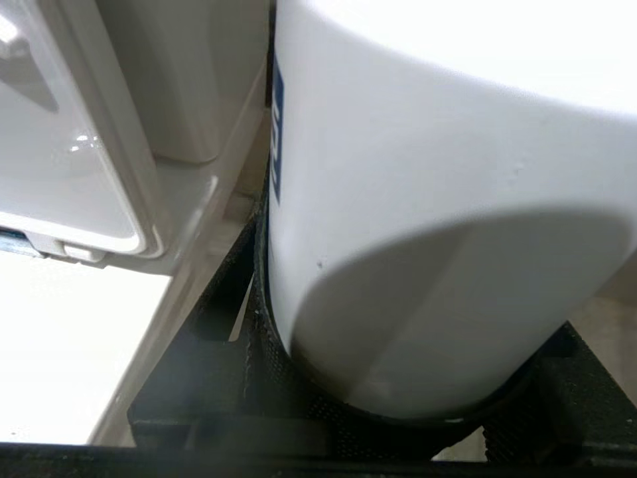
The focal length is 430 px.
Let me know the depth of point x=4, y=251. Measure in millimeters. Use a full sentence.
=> The estimated depth of point x=4, y=251 from the camera is 313 millimeters.
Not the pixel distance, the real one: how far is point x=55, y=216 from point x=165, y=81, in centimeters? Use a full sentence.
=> The vector from point x=55, y=216 to point x=165, y=81 has a length of 11.2 centimeters.
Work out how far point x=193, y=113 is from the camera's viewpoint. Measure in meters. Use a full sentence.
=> The camera sees point x=193, y=113 at a depth of 0.276 meters.
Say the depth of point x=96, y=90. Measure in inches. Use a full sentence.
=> In camera coordinates, point x=96, y=90 has a depth of 7.5 inches.
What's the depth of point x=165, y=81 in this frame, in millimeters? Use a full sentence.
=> In camera coordinates, point x=165, y=81 has a depth of 242 millimeters.
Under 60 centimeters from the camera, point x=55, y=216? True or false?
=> True
